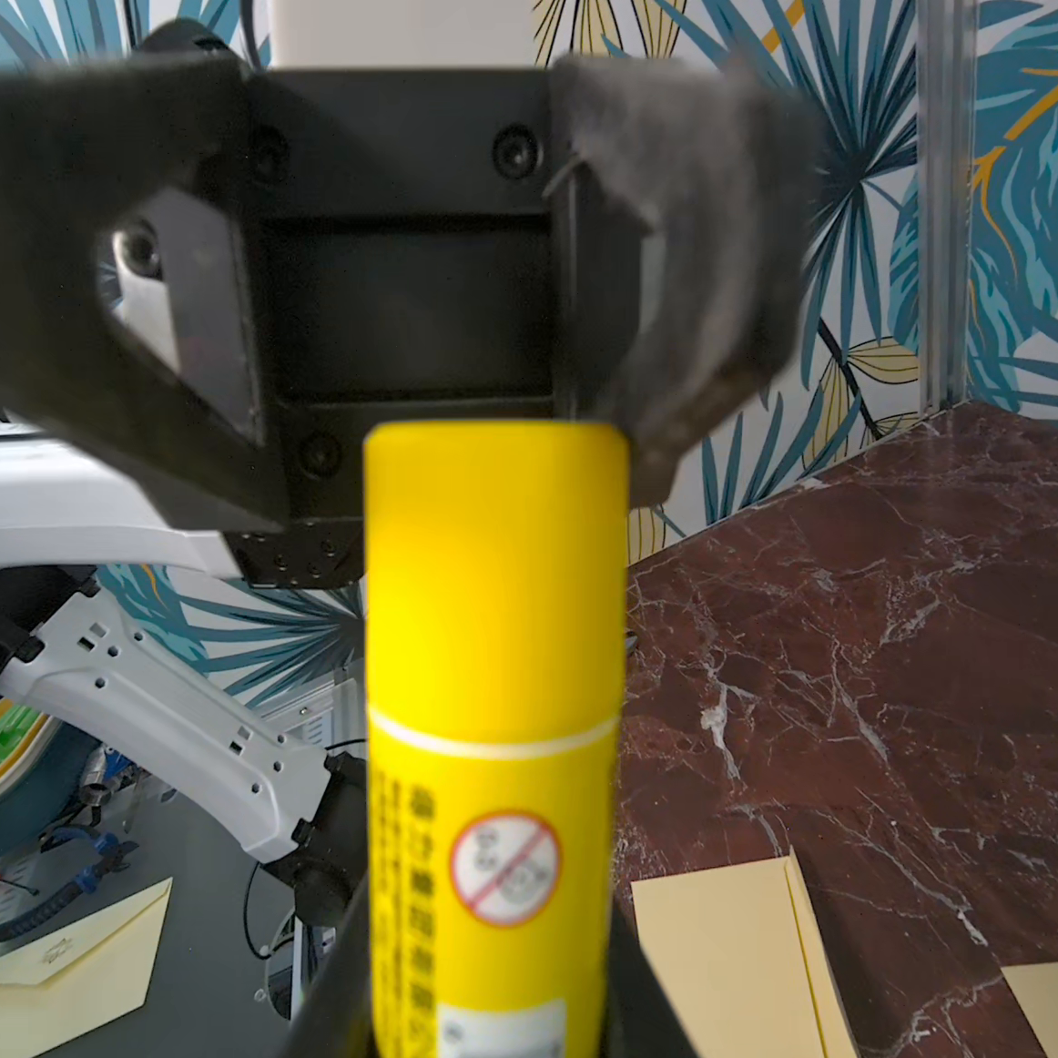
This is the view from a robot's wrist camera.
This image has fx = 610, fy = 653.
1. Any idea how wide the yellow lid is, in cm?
Approx. 2.3 cm.
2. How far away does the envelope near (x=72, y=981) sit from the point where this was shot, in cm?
Approx. 56.1 cm.
